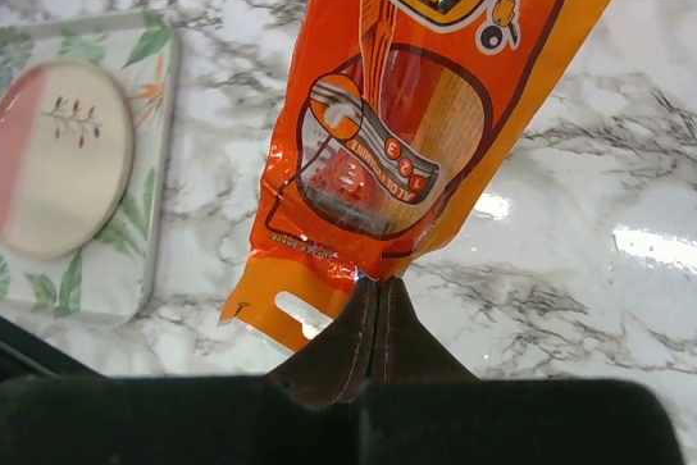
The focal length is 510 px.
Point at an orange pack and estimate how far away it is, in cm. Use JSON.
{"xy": [446, 22], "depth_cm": 10.2}
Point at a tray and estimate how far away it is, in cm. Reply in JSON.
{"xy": [99, 283], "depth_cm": 48.4}
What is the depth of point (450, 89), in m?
0.107
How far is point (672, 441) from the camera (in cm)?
3.2
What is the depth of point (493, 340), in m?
0.355
